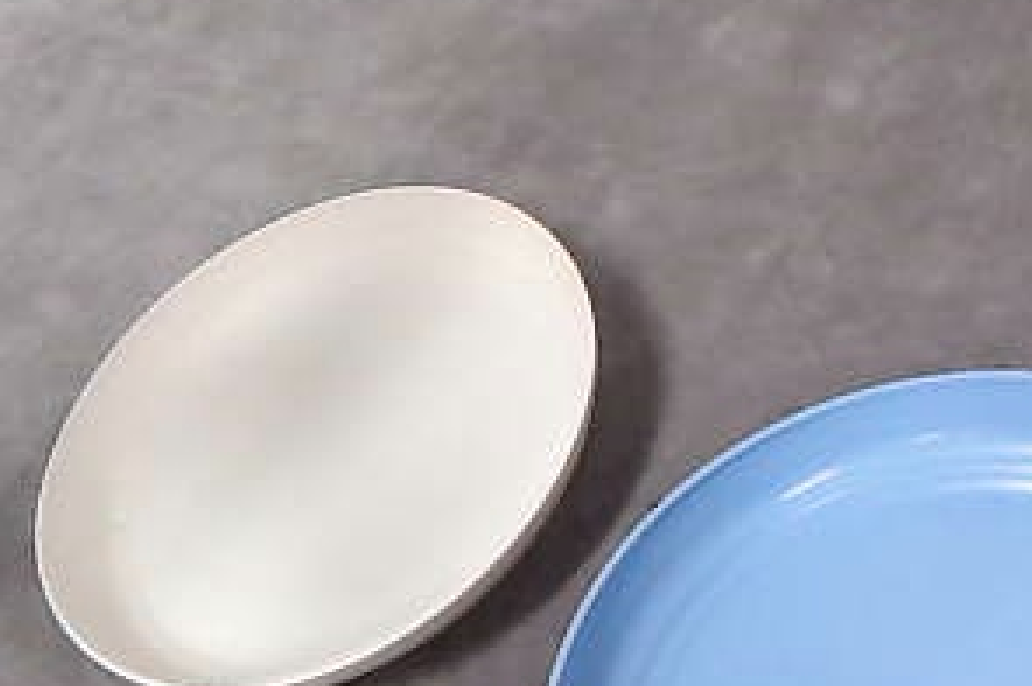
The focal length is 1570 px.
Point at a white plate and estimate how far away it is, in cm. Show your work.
Pixel: (330, 435)
Opposite edges: (103, 662), (541, 224)
Apparent size = √((541 − 103)² + (662 − 224)²) = 619 px
Real size ≈ 19.6 cm
Distance from the camera = focal length × real size ÷ apparent size = 1570 × 19.6 ÷ 619 = 49.7 cm
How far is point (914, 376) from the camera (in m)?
0.448
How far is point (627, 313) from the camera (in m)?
0.507
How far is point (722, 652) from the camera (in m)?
0.410
